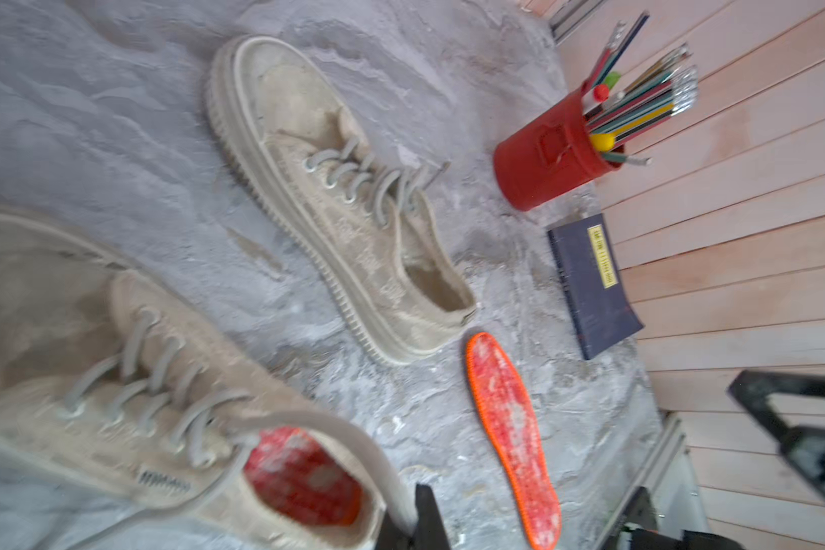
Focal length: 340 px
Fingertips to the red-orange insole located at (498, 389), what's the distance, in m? 0.28 m
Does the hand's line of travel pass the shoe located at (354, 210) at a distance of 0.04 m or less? no
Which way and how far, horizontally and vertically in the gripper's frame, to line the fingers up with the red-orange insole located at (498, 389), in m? right by 0.09 m and down by 0.14 m
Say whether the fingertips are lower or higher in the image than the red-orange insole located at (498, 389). lower
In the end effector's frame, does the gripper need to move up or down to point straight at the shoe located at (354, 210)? up
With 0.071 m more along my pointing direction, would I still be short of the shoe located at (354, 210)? yes
